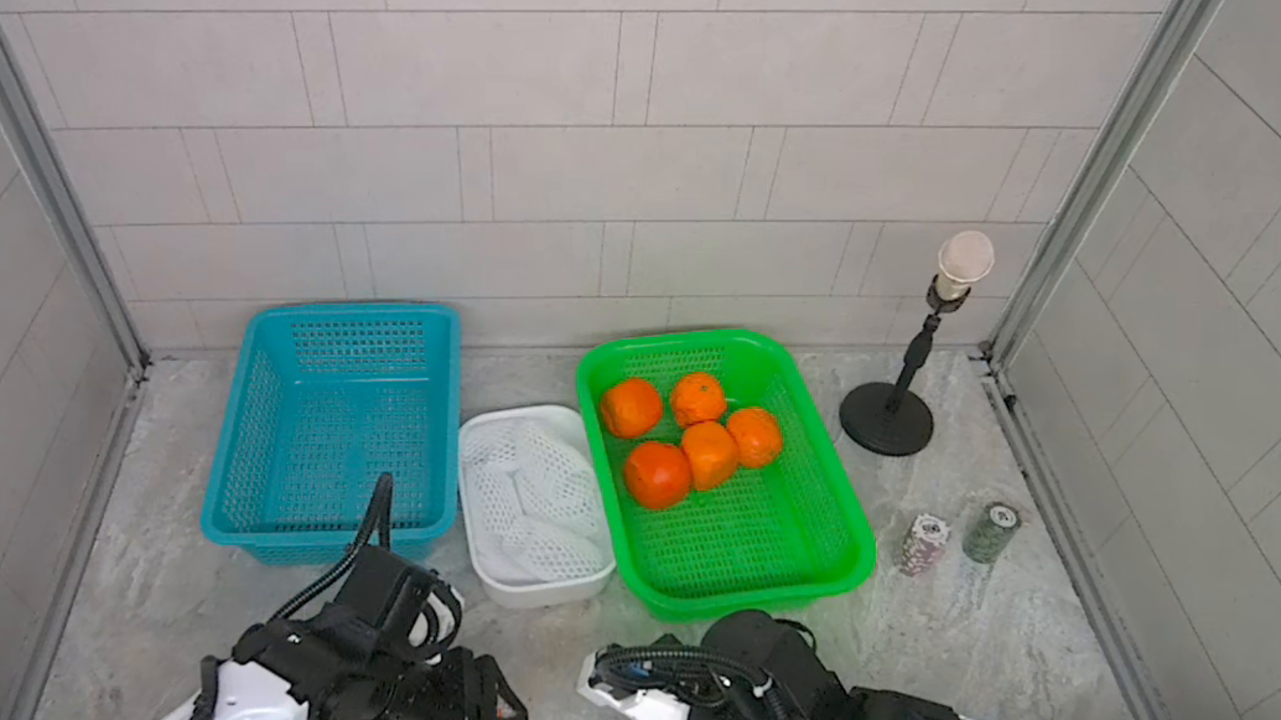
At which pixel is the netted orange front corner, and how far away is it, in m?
(756, 436), 1.057 m
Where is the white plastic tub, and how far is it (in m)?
(537, 503), 1.023 m
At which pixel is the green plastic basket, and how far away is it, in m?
(726, 488), 1.078 m
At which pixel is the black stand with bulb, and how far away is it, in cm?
(891, 420), 114.0 cm
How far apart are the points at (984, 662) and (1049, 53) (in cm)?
63.4
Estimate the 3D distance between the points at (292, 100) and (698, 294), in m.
0.554
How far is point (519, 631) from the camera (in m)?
0.963
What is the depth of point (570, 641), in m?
0.960
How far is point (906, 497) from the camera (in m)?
1.078
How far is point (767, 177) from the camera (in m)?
1.069
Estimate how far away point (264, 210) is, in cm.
109.8
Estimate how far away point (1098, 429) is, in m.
1.065
